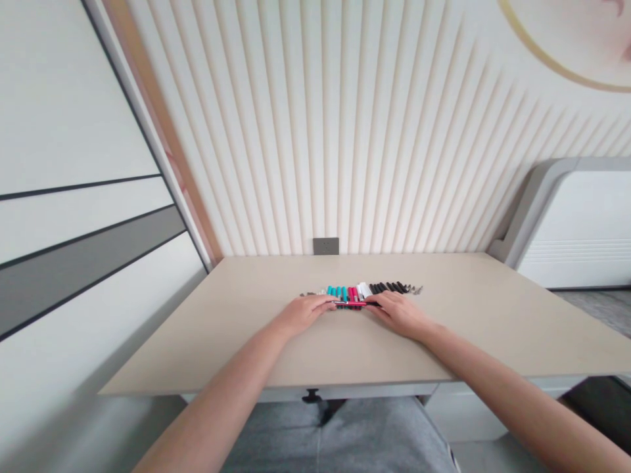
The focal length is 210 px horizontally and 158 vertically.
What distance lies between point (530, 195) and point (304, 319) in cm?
77.0

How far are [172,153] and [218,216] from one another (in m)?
0.24

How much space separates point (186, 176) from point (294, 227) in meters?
0.34

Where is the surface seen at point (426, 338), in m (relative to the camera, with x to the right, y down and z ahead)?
(0.193, 0.233, 0.352)

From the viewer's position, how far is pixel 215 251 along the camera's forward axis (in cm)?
74.5

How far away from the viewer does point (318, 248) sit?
0.72 meters

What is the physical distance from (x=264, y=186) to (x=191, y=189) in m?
0.20

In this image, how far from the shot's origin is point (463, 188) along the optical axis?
594 millimetres

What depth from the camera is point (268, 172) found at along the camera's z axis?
56.6cm

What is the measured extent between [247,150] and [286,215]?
0.25 meters

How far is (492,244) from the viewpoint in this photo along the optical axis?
71.1cm

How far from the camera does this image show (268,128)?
0.50 metres

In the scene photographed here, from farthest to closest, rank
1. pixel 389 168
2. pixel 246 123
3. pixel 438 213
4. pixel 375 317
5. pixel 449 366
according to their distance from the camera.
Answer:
1. pixel 438 213
2. pixel 389 168
3. pixel 246 123
4. pixel 375 317
5. pixel 449 366

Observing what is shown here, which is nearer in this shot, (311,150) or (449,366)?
(449,366)

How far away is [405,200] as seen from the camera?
0.62m

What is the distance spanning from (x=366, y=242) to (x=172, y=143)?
0.64 meters

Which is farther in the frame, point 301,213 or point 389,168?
point 301,213

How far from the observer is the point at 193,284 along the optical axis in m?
0.64

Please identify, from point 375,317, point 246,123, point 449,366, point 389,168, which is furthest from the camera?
point 389,168

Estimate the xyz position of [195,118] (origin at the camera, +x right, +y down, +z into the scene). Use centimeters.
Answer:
(-27.2, -35.8, 48.9)

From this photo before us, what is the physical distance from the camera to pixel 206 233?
0.70m

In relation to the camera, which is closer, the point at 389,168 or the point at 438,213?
the point at 389,168

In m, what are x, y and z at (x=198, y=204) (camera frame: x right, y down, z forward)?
(-0.338, -0.124, 0.631)
